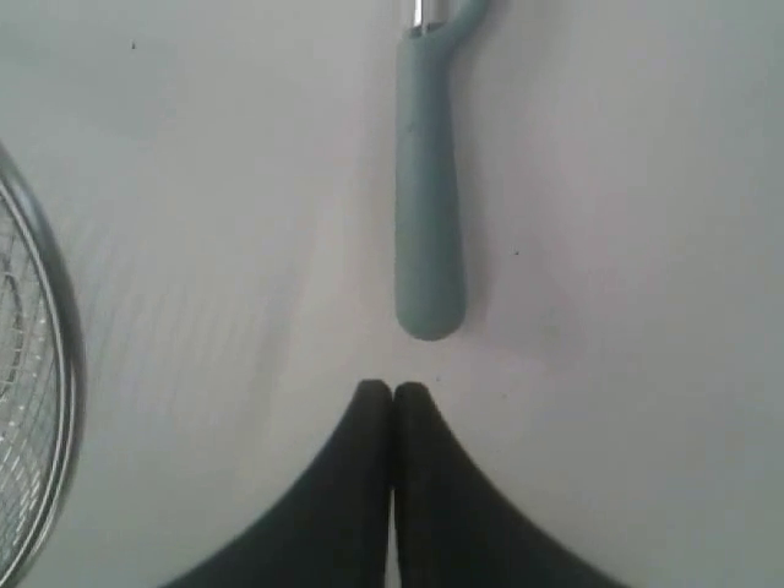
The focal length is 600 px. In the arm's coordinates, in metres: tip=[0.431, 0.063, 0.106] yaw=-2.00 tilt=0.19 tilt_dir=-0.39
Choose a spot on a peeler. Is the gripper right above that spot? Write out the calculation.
Peeler: at (429, 241)
Spot straight below the gripper: (393, 320)
Offset right in the picture ≈ 0.011 m
Offset up in the picture ≈ 0.029 m
Picture right, in the arm's axes = (cos(yaw), sin(yaw)) = (cos(-2.00), sin(-2.00)) = (-0.416, -0.909)
Picture up, in the arm's axes = (-sin(yaw), cos(yaw)) = (0.909, -0.416)
Move = offset right × picture right + offset up × picture up = 0.011 × (-0.416, -0.909) + 0.029 × (0.909, -0.416) = (0.022, -0.022) m
New position = tip + move = (0.431, 0.063) + (0.022, -0.022) = (0.453, 0.041) m
Length of the move = √(0.022² + (-0.022)²) = 0.031 m
Lined up (within 0.02 m)? 0.031 ≥ 0.02, so no
